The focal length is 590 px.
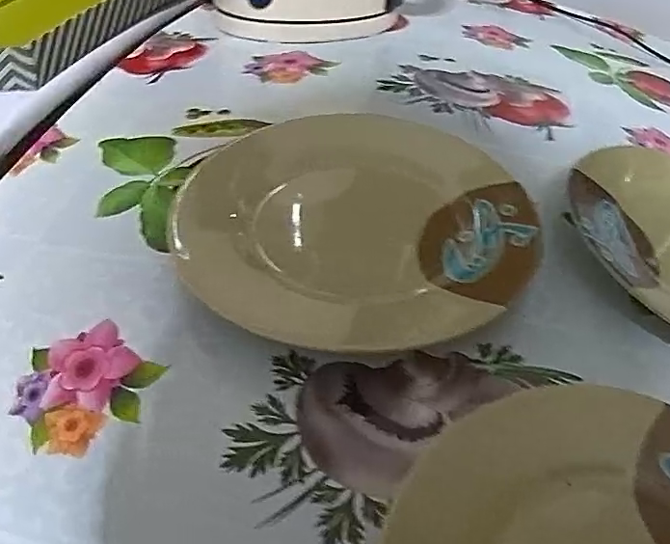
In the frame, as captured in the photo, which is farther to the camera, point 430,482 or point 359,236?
point 359,236

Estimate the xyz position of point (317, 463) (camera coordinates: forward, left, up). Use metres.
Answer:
(0.178, 0.006, -0.059)

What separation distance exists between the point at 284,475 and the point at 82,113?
268 mm

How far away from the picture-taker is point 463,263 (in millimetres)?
228

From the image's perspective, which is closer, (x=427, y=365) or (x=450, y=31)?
(x=427, y=365)

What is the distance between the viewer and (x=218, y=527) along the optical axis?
0.163m

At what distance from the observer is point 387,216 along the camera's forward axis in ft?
0.829

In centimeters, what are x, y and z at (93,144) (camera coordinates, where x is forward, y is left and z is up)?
(31.1, 13.6, 7.7)

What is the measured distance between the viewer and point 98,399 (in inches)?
7.66

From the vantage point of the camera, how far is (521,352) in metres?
0.212

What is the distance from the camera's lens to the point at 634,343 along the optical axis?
21.7cm

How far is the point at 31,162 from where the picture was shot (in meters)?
0.296

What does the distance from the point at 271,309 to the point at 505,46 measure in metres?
0.342

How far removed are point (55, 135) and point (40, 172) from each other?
0.119ft

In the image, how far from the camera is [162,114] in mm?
331

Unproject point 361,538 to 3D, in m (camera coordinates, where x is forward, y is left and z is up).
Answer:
(0.160, -0.006, -0.077)

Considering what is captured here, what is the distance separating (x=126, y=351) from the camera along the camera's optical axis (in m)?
0.210

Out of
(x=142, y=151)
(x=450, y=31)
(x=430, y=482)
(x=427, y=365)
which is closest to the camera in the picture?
(x=430, y=482)

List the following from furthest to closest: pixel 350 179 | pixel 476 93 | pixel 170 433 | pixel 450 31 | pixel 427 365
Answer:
1. pixel 450 31
2. pixel 476 93
3. pixel 350 179
4. pixel 427 365
5. pixel 170 433

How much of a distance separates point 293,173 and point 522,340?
0.410ft

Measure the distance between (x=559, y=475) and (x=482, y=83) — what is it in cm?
28.3

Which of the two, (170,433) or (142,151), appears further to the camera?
(142,151)

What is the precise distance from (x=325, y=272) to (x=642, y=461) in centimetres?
13.5
